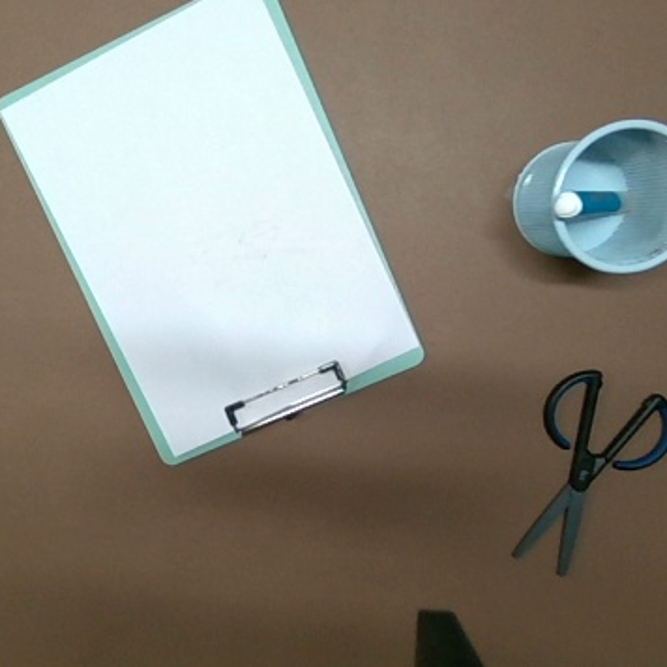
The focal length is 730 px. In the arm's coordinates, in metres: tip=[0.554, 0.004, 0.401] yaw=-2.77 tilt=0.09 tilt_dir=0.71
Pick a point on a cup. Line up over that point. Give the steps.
Cup: at (656, 220)
Going straight down, the gripper lands at: (281, 365)
Error right in the picture ≈ 0.248 m
Error up in the picture ≈ 0.104 m
Picture right, in the arm's axes = (cos(yaw), sin(yaw)) = (cos(-2.77), sin(-2.77)) = (-0.932, -0.363)
Picture up, in the arm's axes = (-sin(yaw), cos(yaw)) = (0.363, -0.932)
Move = error right * picture right + error up * picture up = 0.248 * (-0.932, -0.363) + 0.104 * (0.363, -0.932) = (-0.193, -0.187) m
Goal = tip + move = (0.554, 0.004) + (-0.193, -0.187) = (0.361, -0.183) m
Length of the move = sqrt((-0.193)^2 + (-0.187)^2) = 0.269 m
Lined up already (within 0.02 m)? 0.269 >= 0.02, so no
